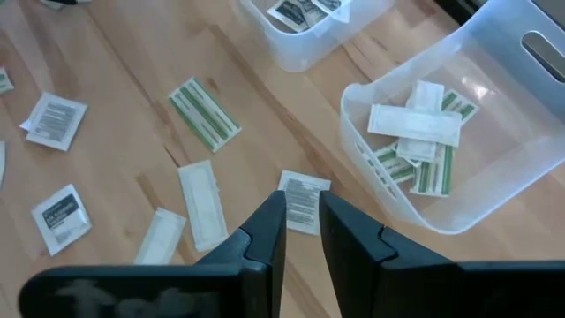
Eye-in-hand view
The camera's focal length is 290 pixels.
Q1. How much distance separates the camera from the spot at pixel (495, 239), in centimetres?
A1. 27.4

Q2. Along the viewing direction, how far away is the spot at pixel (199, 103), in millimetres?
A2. 322

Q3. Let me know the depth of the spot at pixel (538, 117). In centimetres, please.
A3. 29.9

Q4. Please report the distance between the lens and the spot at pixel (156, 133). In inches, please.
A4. 12.5

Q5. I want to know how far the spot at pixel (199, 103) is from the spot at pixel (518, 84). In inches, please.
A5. 13.8

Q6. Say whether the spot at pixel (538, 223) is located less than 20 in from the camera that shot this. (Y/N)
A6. Y

